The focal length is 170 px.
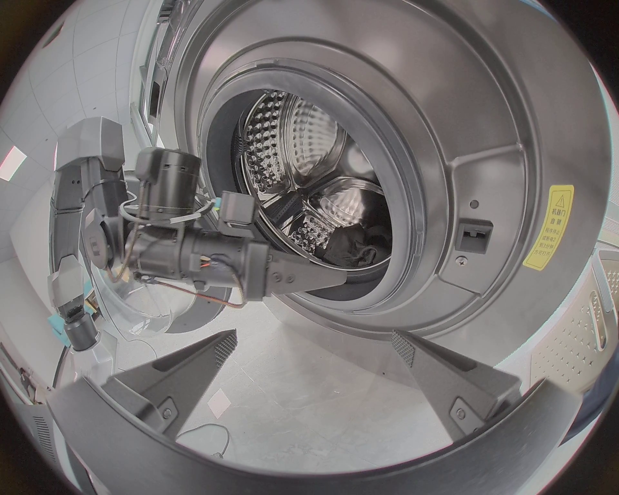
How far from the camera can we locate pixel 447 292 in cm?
11.5

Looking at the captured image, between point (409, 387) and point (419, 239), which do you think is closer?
point (419, 239)

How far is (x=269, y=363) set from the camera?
50.1 cm

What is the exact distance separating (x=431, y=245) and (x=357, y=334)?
0.222 m

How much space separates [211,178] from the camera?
0.766ft

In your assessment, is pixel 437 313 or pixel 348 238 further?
pixel 348 238

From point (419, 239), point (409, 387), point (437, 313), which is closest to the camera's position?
point (419, 239)

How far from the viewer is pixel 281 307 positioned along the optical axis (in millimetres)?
457

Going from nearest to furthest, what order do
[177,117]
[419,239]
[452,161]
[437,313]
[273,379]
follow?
[452,161] < [419,239] < [437,313] < [177,117] < [273,379]

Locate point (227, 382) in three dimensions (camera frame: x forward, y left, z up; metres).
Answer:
(0.468, 0.303, -0.491)

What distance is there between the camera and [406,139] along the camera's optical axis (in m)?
0.073

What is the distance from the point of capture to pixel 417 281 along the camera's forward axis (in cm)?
12.9

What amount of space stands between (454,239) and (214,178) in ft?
1.020

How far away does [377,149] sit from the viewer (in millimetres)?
83

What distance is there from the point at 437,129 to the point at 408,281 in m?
0.118

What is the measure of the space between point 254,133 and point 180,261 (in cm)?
39.3

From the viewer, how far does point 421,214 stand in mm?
93

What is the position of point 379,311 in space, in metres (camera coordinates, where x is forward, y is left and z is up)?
(0.191, -0.086, -0.078)

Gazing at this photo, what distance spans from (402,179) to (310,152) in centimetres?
41.5

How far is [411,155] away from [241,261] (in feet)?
0.473

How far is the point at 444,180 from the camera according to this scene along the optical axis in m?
0.075

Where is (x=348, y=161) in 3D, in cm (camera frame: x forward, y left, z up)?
(37.0, -9.4, 20.9)

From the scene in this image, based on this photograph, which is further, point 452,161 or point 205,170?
point 205,170
